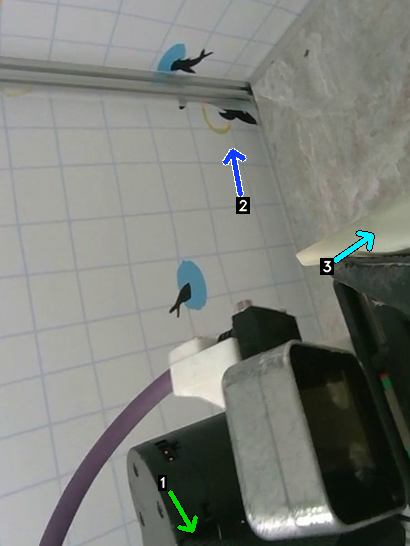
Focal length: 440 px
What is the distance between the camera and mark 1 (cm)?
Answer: 16.5 centimetres
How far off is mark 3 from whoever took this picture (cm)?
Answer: 7.2 centimetres
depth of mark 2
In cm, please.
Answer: 84.8 centimetres
